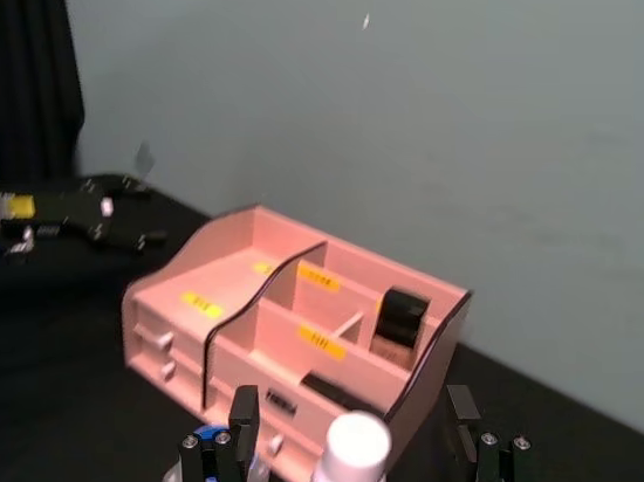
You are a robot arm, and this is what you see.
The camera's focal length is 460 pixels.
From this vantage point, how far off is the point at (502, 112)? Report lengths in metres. 0.519 metres
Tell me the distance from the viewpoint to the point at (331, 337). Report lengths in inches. 15.7 inches
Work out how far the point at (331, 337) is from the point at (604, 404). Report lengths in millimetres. 365 millimetres
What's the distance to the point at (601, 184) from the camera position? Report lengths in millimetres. 476 millimetres
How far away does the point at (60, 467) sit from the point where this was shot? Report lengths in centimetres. 36.3 centimetres
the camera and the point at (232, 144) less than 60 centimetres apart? No
